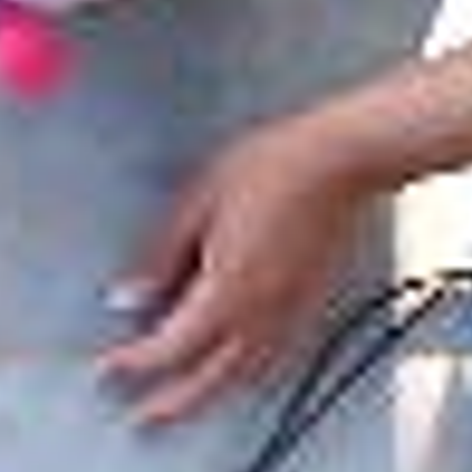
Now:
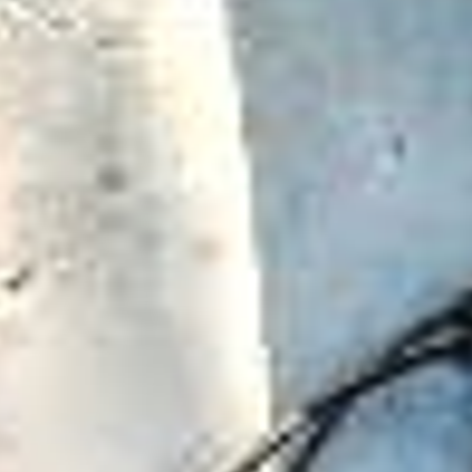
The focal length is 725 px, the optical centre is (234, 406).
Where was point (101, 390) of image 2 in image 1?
hidden
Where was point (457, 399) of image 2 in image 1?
out of view
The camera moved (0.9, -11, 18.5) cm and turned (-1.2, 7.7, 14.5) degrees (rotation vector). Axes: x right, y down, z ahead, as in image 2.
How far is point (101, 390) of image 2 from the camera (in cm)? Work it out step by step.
In image 1: hidden, so can't triangulate
Depth by eye: about 21.3 cm
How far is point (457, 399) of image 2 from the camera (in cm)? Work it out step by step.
In image 1: out of view, so can't triangulate
Depth by eye: about 32.2 cm
